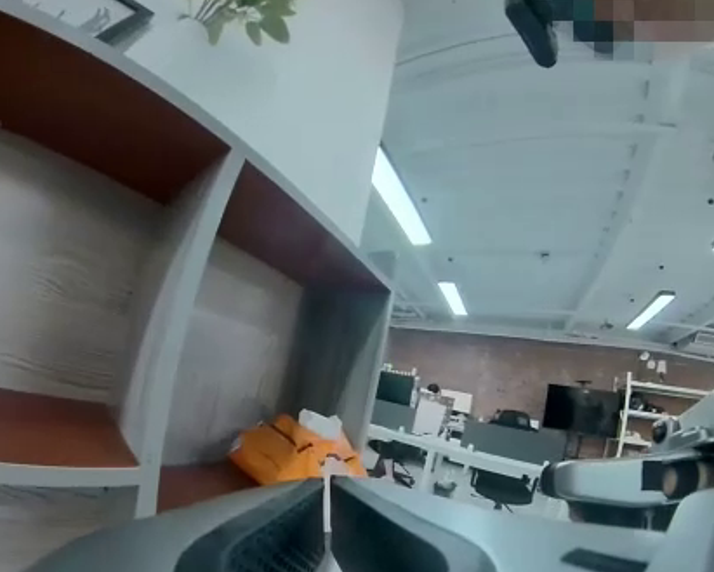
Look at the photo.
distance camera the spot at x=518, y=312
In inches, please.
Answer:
166.4 inches
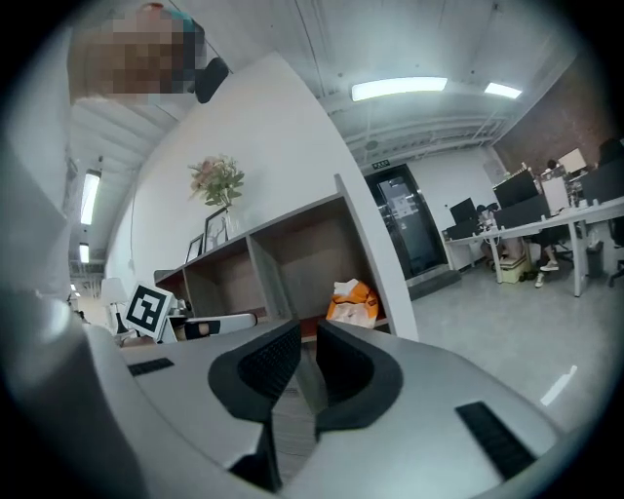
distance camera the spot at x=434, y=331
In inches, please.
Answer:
59.2 inches
